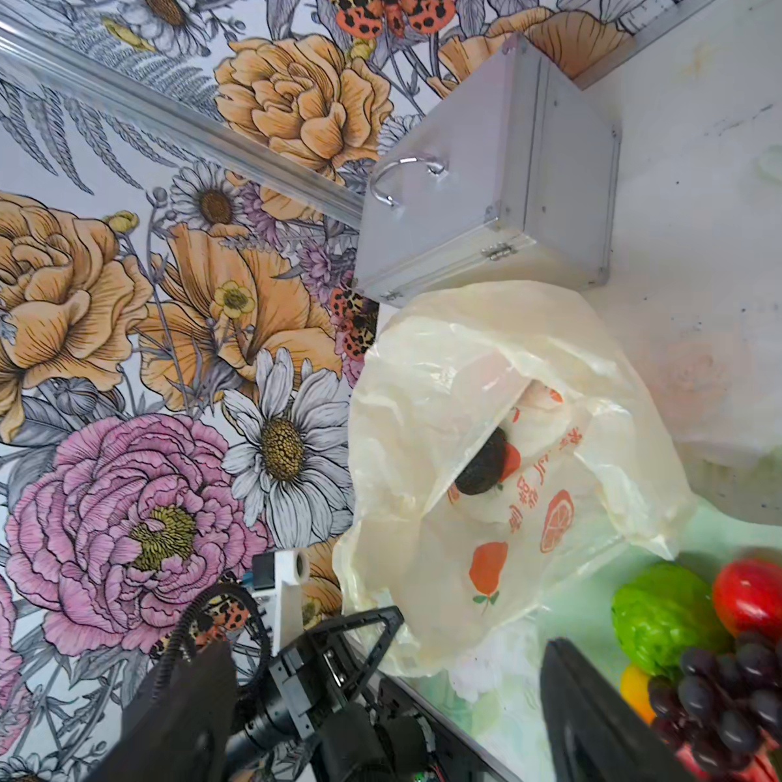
> How far in the gripper's pointing direction does the red fruit at x=762, y=601 lie beyond the fingertips, in centimetres? Number only.
11.3
> Test item: indicate whether the red fruit at x=762, y=601 is located left or right of the gripper.
right
